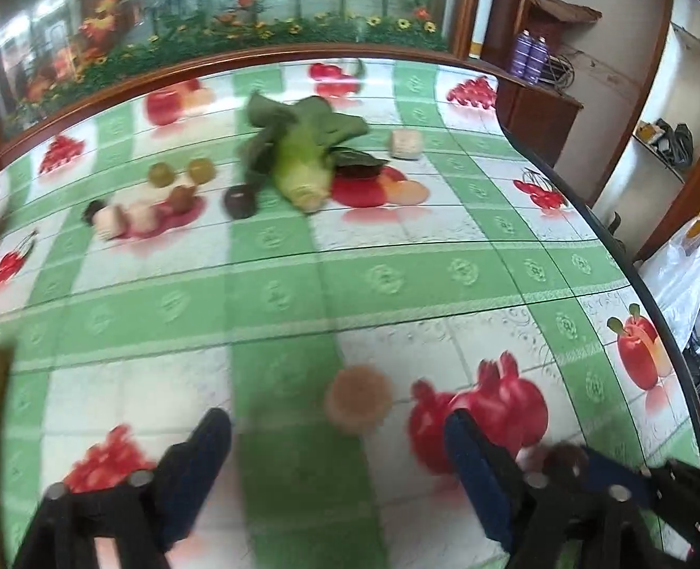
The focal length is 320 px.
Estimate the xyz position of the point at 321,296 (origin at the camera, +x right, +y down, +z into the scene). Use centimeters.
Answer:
(-1.7, 0.7, 19.0)

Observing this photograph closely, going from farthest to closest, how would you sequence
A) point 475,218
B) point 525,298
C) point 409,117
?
point 409,117, point 475,218, point 525,298

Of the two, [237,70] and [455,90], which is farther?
[455,90]

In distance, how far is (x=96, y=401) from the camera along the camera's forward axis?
13.2 cm

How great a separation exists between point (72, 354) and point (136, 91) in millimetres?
992

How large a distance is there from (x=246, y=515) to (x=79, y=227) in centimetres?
29.1

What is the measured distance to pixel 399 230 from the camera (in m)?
0.23

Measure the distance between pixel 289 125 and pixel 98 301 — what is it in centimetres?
18.9

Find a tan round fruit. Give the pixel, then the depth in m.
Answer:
(360, 399), 0.129 m

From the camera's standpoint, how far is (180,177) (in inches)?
10.60

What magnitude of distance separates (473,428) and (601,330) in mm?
185

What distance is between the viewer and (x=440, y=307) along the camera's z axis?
0.19 m

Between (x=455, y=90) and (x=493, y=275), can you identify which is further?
(x=455, y=90)

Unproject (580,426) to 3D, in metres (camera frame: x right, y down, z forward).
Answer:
(0.143, 0.080, 0.146)

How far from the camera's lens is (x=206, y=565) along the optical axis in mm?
92

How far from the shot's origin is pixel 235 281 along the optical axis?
0.19m

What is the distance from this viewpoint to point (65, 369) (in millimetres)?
140

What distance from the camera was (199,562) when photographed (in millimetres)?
91
